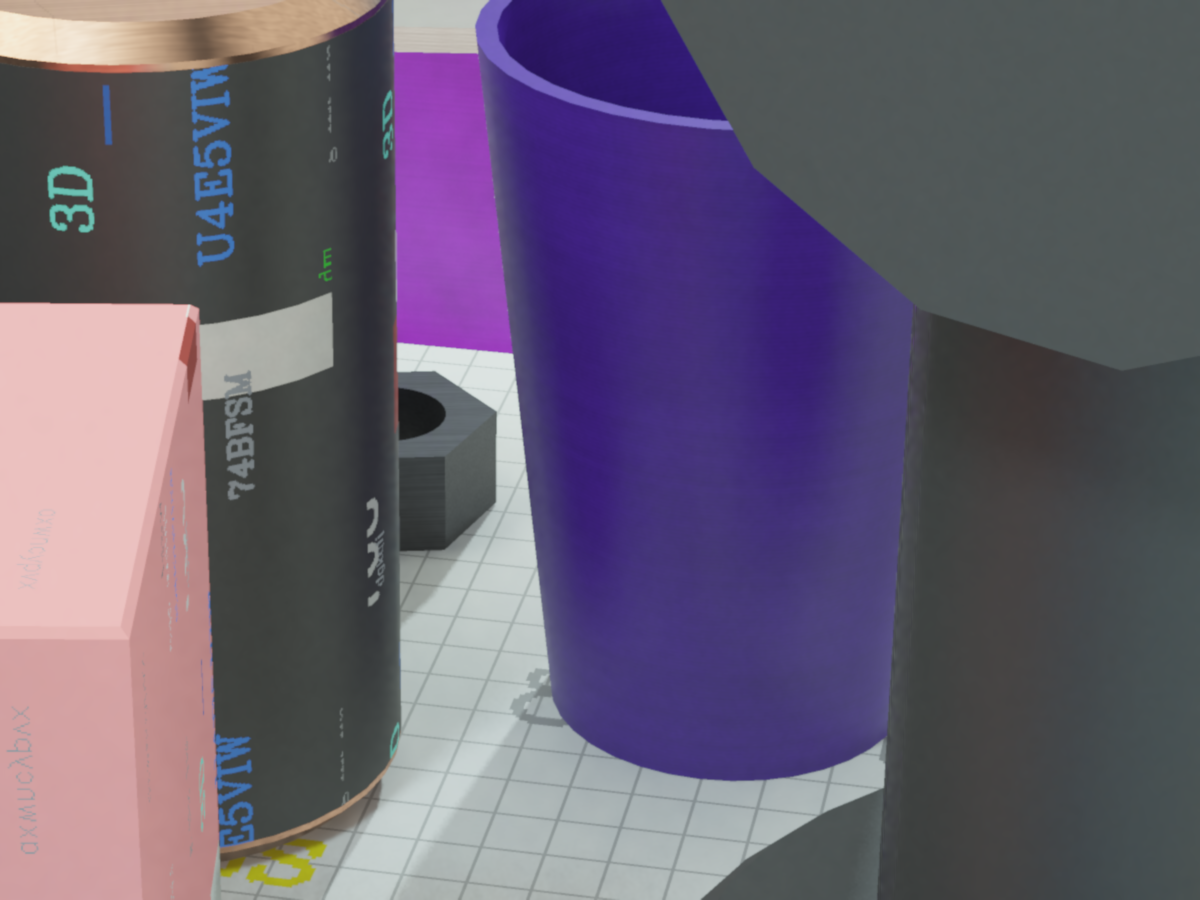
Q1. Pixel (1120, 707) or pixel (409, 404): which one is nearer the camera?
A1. pixel (1120, 707)

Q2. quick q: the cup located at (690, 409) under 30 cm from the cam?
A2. no

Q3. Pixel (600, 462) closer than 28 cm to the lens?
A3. no

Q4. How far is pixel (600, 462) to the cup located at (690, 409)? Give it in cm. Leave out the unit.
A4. 1.8

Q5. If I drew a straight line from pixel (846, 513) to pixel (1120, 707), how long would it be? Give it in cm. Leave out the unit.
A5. 14.5

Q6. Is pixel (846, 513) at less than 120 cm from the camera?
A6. yes

